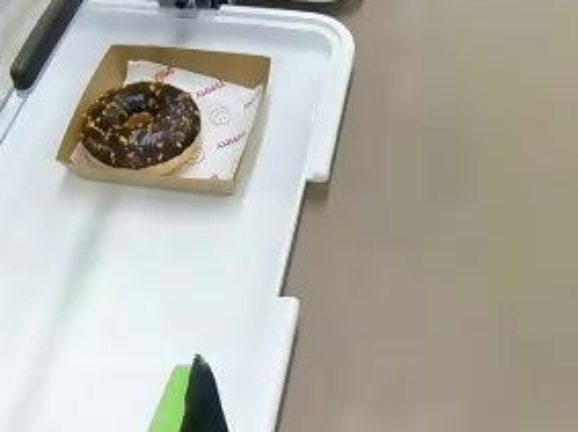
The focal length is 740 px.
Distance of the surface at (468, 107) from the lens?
0.594 meters.
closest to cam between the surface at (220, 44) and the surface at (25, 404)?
The surface at (25, 404).
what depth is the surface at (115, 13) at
0.659 meters.
